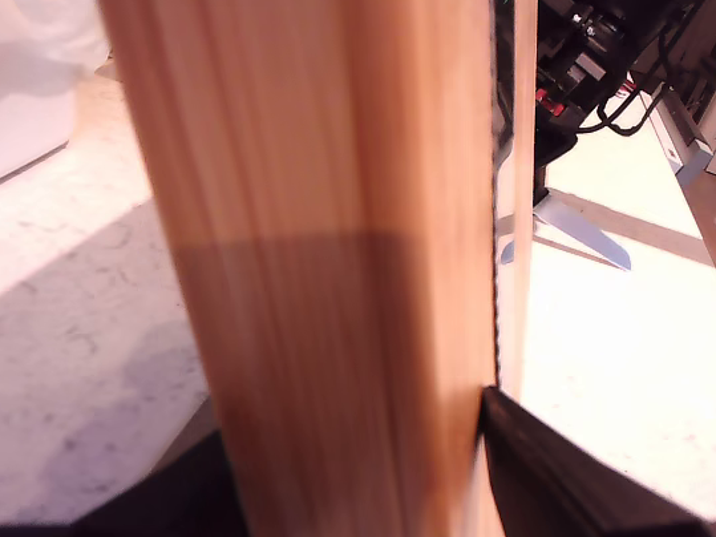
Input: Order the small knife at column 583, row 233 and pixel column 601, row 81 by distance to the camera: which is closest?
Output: That's pixel column 601, row 81.
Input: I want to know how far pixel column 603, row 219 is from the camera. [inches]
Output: Around 18.7 inches.
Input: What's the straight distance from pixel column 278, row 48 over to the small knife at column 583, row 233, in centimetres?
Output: ~42.3 centimetres
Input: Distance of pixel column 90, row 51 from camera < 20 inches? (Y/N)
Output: Y
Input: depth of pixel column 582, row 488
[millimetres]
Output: It's roughly 86 millimetres from the lens.
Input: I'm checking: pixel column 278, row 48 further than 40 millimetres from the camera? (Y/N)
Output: Y
